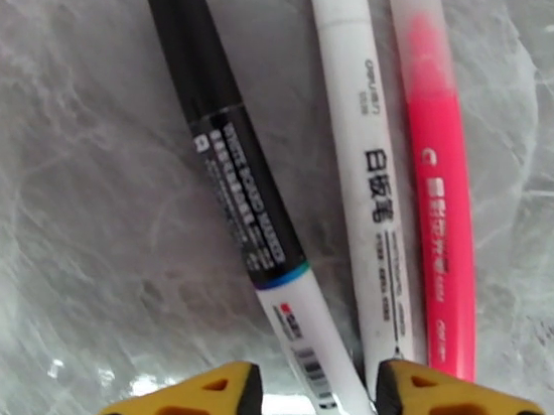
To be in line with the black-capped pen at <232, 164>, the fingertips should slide 23 mm left.
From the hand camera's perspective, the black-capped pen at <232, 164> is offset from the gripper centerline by 41 mm up.
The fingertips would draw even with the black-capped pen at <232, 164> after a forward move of 29 mm.
